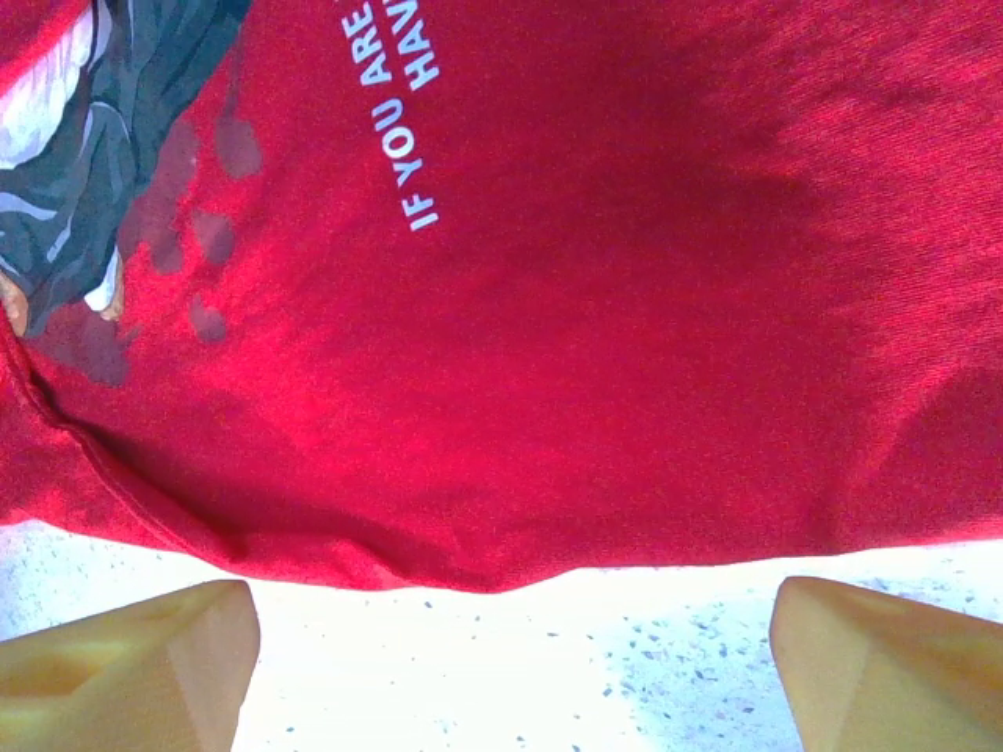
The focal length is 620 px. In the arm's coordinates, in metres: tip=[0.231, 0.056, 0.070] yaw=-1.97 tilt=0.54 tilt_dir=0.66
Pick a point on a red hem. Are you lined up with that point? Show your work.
Red hem: at (502, 556)
Where the gripper would land: (630, 479)
Offset right in the picture ≈ -0.036 m
Offset up in the picture ≈ -0.028 m
Picture right, in the arm's axes = (cos(yaw), sin(yaw)) = (cos(-1.97), sin(-1.97)) = (-0.389, -0.921)
Picture up, in the arm's axes = (-sin(yaw), cos(yaw)) = (0.921, -0.389)
Move = offset right × picture right + offset up × picture up = -0.036 × (-0.389, -0.921) + (-0.028) × (0.921, -0.389) = (-0.012, 0.044) m
Target = tip + move = (0.231, 0.056) + (-0.012, 0.044) = (0.219, 0.100) m
Distance to move = √((-0.012)² + 0.044²) = 0.046 m
Lined up (within 0.02 m)? 0.046 ≥ 0.02, so no
